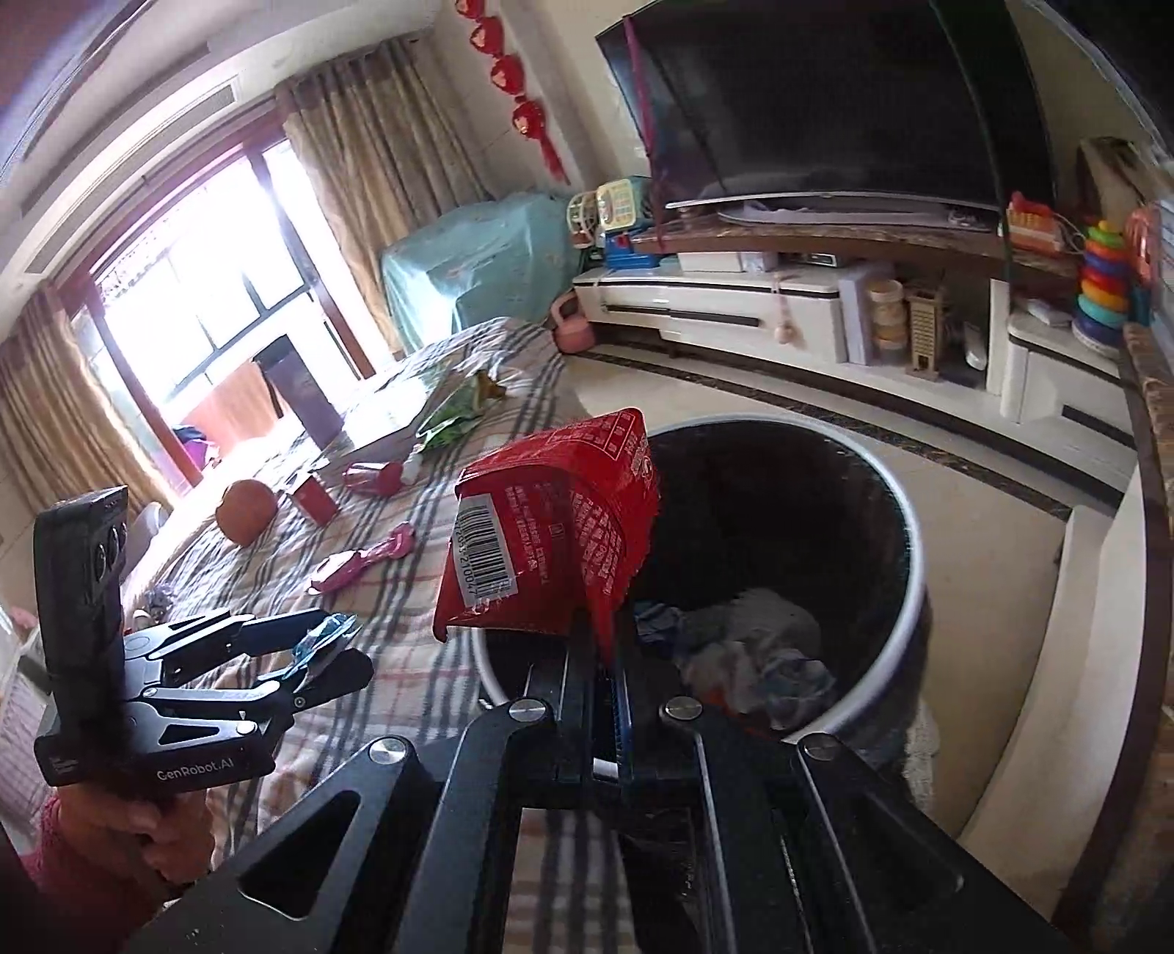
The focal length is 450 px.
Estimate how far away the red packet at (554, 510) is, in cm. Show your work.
True span: about 6.3 cm
Opposite edges: (533, 633), (569, 426)
Apparent span = sqrt((569 - 533)^2 + (633 - 426)^2) = 210 px
Distance from the camera = focal length * true span / apparent span = 450 * 6.3 / 210 = 13.5 cm
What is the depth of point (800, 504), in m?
0.245
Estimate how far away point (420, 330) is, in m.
2.011
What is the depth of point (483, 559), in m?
0.123
